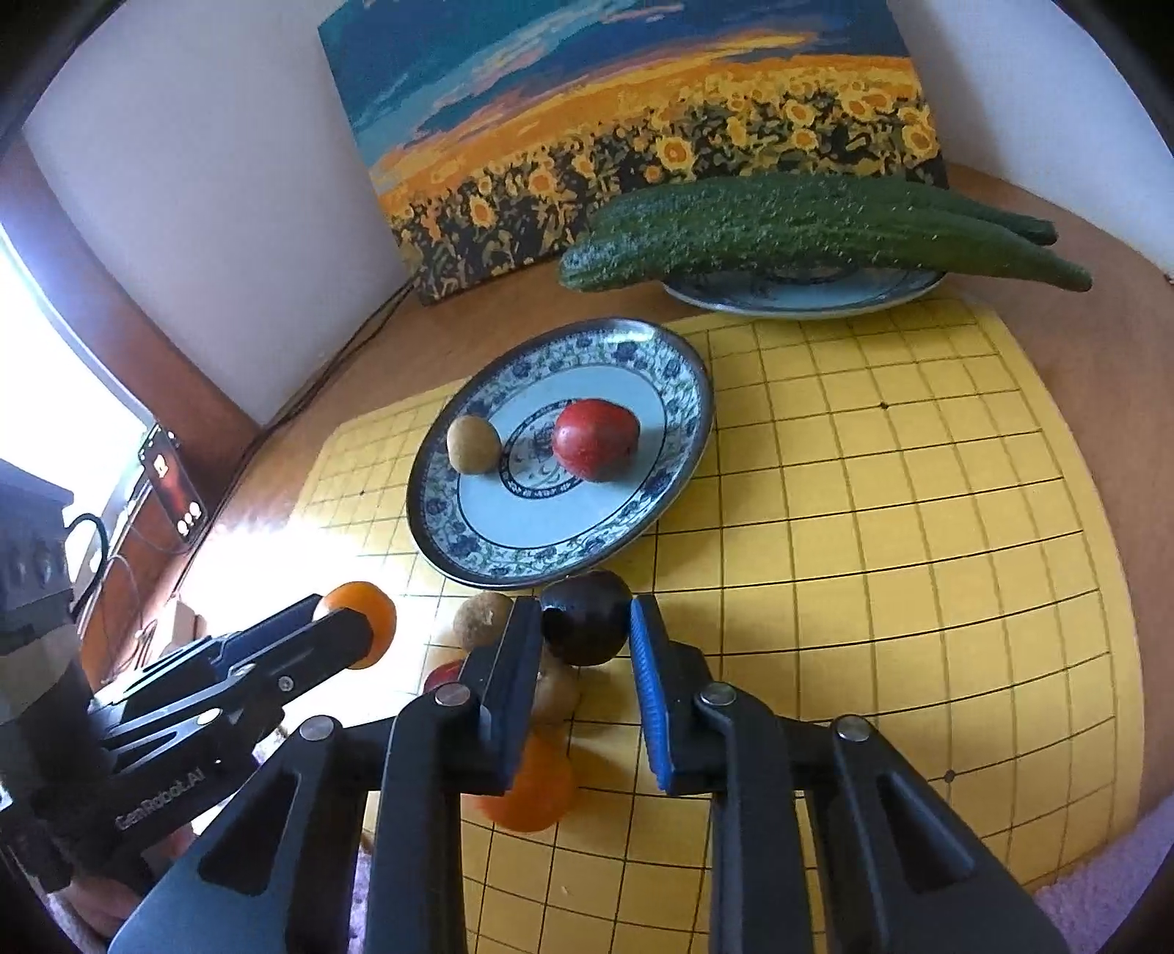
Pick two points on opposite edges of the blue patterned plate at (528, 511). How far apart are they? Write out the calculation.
True size ≈ 14.5 cm
Edges: (423, 553), (696, 354)
Size in the image = √((696 − 423)² + (553 − 354)²) = 338 px
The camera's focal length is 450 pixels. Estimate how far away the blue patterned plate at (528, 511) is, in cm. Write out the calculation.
Distance = focal length × true size / size in the image = 450 × 14.5 / 338 = 19.3 cm
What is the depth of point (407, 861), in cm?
3.9
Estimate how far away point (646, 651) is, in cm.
9.5
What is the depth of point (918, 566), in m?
0.114
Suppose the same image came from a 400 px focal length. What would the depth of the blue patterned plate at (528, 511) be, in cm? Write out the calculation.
Distance = focal length × true size / size in the image = 400 × 14.5 / 338 = 17.2 cm
